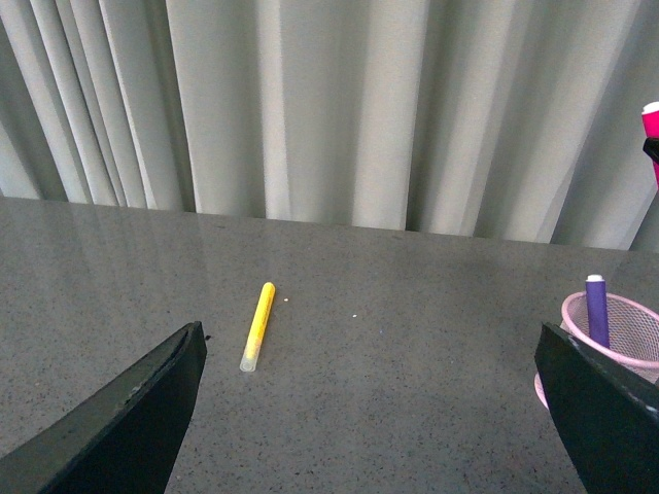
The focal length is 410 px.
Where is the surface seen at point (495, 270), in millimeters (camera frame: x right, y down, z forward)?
(239, 25, 589)

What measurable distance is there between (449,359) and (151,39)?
0.58 meters

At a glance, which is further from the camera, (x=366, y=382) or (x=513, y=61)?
(x=513, y=61)

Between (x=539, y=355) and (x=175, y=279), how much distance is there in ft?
1.66

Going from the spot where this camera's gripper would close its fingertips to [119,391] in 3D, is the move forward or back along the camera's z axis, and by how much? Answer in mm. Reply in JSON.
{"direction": "back", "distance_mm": 29}

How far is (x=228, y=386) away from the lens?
1.286 feet

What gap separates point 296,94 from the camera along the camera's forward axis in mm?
576

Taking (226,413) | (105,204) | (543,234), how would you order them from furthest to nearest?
(105,204)
(543,234)
(226,413)

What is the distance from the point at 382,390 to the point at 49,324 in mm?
371

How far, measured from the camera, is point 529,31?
52.6cm

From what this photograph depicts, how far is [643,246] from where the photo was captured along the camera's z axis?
26.45 inches

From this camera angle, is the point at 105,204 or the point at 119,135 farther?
the point at 105,204

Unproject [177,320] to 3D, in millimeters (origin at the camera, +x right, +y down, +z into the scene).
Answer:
(-173, 77, 468)

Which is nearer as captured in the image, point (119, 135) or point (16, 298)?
point (16, 298)

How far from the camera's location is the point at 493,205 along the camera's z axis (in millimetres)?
671

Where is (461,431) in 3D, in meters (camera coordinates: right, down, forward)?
(0.117, 0.157, 0.360)

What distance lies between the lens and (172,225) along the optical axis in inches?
25.95

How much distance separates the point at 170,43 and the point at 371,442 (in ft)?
1.87

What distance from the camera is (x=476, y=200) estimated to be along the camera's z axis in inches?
25.12

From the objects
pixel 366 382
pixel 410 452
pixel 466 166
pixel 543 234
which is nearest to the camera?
pixel 410 452

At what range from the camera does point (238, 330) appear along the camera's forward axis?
0.46m

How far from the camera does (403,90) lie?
0.55 metres

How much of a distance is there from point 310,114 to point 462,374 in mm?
406

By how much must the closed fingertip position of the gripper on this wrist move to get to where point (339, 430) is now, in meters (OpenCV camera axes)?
(0.000, 0.133, 0.253)

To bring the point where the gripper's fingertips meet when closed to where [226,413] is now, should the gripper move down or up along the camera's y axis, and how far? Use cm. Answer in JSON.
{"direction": "down", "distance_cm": 12.2}

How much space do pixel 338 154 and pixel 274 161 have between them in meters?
0.10

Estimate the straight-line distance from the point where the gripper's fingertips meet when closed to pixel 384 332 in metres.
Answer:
0.37
